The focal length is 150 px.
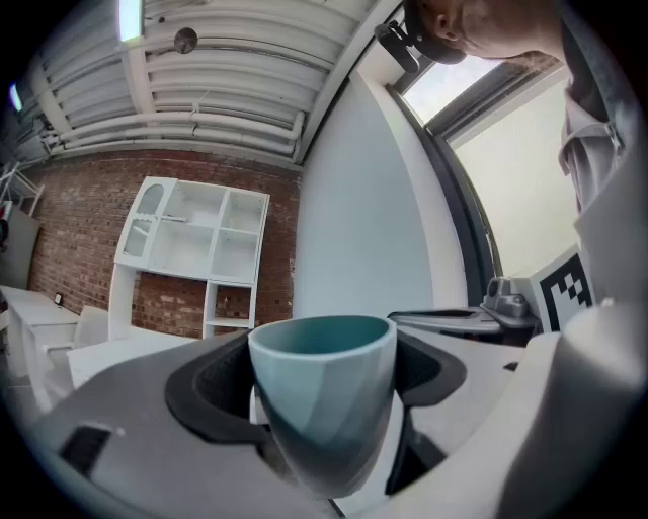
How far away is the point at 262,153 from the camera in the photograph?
1277 millimetres

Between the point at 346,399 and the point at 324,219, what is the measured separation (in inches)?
32.67

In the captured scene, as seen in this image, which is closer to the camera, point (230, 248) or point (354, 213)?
point (354, 213)

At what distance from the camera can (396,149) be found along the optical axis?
382mm

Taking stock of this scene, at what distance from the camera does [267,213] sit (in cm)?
131.6

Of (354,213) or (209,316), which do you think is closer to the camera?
(354,213)

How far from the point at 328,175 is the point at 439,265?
0.816 m

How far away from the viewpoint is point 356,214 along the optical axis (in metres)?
0.555

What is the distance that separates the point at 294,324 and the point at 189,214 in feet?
4.500

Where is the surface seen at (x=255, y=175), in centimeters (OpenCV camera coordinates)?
(-69.4, -82.3, 134.4)

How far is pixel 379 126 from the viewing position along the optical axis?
1.522 feet

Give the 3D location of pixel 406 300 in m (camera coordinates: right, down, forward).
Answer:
(0.186, 0.097, 0.317)

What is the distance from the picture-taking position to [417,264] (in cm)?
30.6

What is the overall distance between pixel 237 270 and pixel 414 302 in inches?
43.89

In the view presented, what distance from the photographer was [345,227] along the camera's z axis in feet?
2.018

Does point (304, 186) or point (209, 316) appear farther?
point (304, 186)

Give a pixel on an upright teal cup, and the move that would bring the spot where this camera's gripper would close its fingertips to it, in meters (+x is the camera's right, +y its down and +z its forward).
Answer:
(322, 386), offset (-0.009, -0.006, -0.063)

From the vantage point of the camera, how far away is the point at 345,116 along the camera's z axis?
2.511ft
